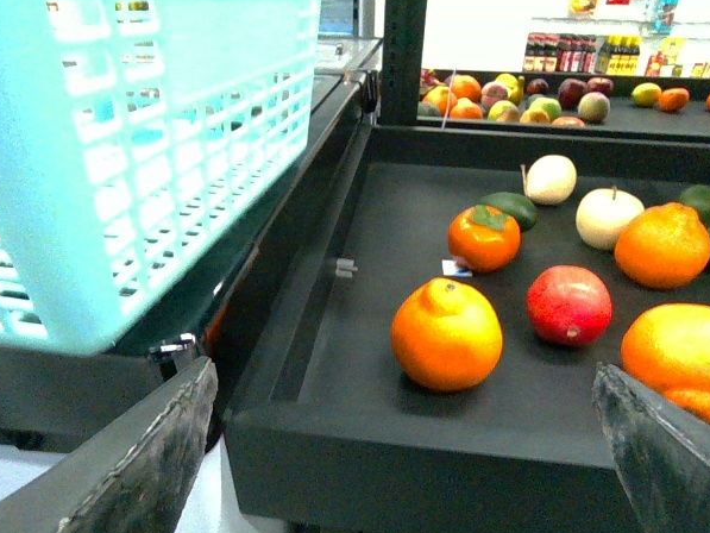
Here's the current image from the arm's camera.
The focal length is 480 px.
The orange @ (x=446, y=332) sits 38.8 cm from the camera.
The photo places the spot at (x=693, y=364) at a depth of 36.3 cm.
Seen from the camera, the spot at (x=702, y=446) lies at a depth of 7.2 cm.
